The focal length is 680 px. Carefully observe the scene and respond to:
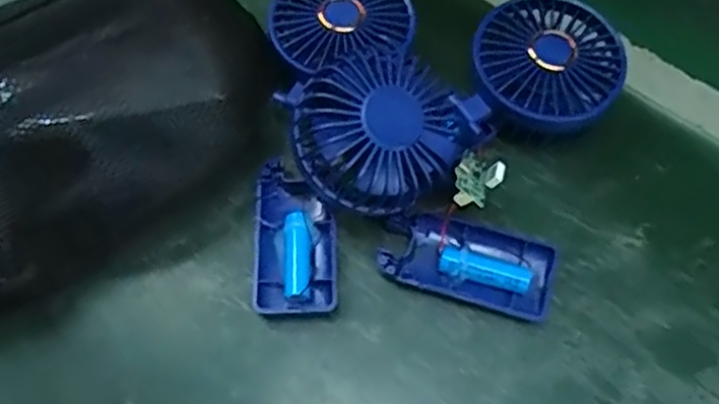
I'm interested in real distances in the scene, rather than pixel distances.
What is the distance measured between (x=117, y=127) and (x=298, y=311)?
0.447 ft

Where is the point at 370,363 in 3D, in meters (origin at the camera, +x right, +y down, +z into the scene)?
(0.006, 0.087, 0.367)

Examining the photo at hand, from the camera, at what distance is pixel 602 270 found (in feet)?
1.28

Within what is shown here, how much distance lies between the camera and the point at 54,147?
1.147ft

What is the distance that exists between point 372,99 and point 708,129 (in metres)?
0.23

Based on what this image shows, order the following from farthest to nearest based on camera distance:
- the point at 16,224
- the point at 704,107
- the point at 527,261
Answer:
the point at 704,107 > the point at 527,261 > the point at 16,224

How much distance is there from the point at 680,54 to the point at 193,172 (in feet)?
1.19

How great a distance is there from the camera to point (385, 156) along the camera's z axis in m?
0.35

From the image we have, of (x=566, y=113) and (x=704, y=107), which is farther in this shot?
(x=704, y=107)

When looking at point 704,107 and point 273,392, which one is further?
point 704,107

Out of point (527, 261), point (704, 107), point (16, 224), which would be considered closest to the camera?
point (16, 224)

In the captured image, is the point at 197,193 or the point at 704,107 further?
the point at 704,107

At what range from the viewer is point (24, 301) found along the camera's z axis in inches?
14.39

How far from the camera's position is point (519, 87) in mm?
391

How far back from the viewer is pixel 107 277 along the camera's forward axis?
0.38 metres

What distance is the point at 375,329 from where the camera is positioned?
0.38 m

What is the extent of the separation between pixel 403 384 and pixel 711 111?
26.3 centimetres

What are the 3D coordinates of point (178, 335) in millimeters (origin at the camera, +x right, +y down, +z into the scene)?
(-100, 73, 375)

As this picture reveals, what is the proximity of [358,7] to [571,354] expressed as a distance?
23.5 centimetres

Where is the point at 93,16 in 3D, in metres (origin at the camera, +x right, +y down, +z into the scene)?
(-0.148, -0.103, 0.380)

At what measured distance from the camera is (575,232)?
40.1 cm

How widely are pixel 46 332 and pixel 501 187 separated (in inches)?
10.73

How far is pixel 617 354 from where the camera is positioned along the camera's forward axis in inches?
14.40
